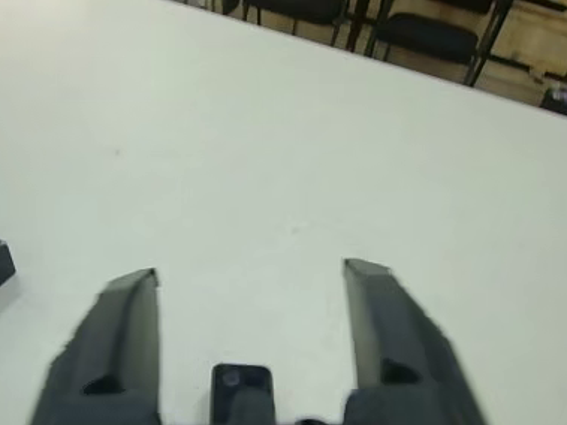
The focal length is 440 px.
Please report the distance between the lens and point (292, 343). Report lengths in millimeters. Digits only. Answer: 226
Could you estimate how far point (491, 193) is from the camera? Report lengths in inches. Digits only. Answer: 15.6
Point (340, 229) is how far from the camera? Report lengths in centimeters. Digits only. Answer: 31.7
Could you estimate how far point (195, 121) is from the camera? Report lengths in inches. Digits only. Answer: 16.1
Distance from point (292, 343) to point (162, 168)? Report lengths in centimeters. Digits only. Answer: 18.0
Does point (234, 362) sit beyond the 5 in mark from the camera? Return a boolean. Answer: True
